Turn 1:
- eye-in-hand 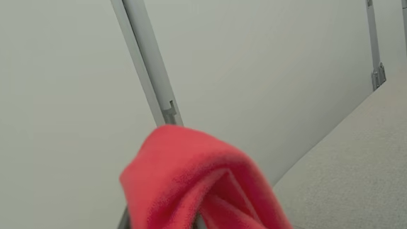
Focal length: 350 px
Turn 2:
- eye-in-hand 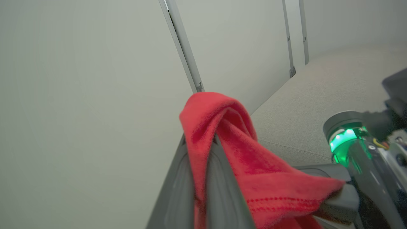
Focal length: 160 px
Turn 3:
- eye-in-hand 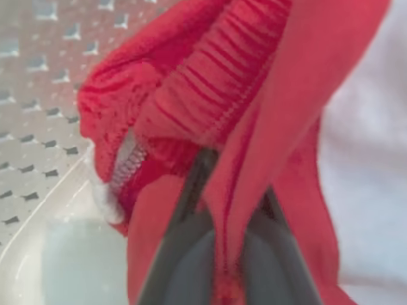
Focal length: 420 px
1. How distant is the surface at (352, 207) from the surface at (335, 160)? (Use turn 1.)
About 0.136 m apart.
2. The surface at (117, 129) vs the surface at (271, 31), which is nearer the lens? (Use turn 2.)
The closer one is the surface at (117, 129).
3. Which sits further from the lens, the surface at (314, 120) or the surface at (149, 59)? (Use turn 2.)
The surface at (149, 59).
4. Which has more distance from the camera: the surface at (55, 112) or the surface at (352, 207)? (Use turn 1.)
The more distant is the surface at (55, 112).
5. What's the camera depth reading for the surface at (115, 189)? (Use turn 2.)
Somewhere near 0.570 m.
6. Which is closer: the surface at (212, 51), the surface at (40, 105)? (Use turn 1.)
That would be the surface at (40, 105).
